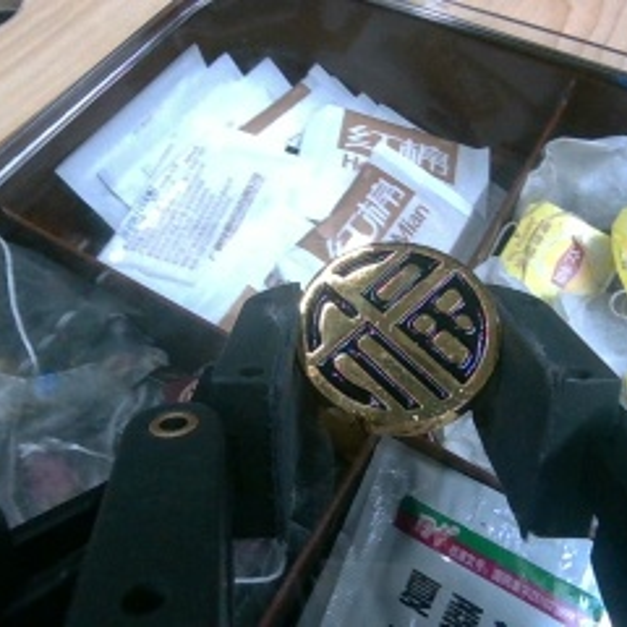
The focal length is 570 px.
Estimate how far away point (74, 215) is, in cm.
17.5
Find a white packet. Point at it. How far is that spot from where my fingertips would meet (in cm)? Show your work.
Where the fingertips would meet: at (385, 351), depth ≈ 11.4 cm
White packet: at (343, 134), depth ≈ 19.5 cm
Ahead = object depth − fingertip depth = 19.5 − 11.4 = 8.1 cm
Right of the fingertips ≈ -0.7 cm
Down from the fingertips ≈ -6.9 cm
Distance = √(ahead² + right² + down²) = √(8.1² + (-0.7)² + (-6.9)²) = 10.7 cm
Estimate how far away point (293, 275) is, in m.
0.161
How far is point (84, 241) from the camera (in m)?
0.177
